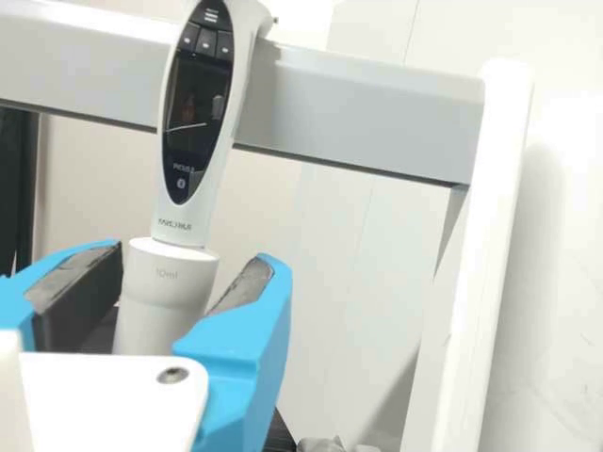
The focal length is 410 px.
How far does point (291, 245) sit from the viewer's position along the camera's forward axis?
46.9 centimetres

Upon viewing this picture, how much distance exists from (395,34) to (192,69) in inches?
8.76

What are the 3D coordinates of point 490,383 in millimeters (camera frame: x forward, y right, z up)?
(229, 102, -87)

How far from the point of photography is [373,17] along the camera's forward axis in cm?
35.2

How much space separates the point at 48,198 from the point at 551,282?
0.972 metres

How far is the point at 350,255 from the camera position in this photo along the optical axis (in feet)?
1.176

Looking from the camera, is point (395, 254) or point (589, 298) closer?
point (589, 298)

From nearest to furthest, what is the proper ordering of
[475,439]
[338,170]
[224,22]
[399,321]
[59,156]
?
[224,22]
[475,439]
[399,321]
[338,170]
[59,156]

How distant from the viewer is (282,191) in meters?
0.842

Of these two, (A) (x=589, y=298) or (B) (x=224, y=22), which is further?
(A) (x=589, y=298)

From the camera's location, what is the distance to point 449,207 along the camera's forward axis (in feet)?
0.672

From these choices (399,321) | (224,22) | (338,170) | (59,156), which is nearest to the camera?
(224,22)

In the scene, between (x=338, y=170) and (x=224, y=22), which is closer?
(x=224, y=22)

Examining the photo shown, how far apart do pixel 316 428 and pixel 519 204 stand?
10.78 inches

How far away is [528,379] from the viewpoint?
0.692ft

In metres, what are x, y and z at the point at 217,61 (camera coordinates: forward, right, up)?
(0.155, -0.033, 0.062)

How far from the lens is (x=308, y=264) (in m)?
0.426

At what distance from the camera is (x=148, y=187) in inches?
34.85

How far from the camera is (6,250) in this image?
885 millimetres

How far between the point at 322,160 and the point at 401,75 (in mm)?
52

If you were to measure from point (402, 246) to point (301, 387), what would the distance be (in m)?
0.202

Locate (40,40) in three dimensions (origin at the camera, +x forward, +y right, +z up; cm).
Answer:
(18.3, -11.7, 8.2)

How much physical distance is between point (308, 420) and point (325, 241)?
0.561 ft
